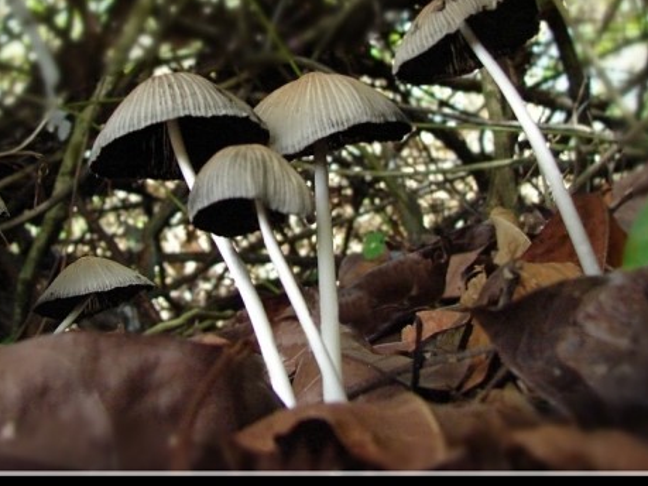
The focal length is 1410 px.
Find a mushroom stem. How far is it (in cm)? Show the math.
Position in the image: (239, 283)
Edge pixels: (168, 122), (295, 404)
Apparent size = √((295 - 168)² + (404 - 122)²) = 309 px
True size ≈ 6.8 cm
Depth = focal length · true size / apparent size = 1410 · 6.8 / 309 = 31.0 cm
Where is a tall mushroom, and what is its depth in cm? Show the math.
Position in the image: (178, 150)
Edge pixels: (147, 79), (294, 404)
Apparent size = √((294 - 147)² + (404 - 79)²) = 357 px
True size ≈ 8.4 cm
Depth = focal length · true size / apparent size = 1410 · 8.4 / 357 = 33.2 cm
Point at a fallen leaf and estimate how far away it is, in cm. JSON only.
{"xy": [58, 409], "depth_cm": 28.7}
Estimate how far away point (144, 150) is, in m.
0.359
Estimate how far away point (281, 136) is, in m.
0.327
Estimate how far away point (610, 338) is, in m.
0.281
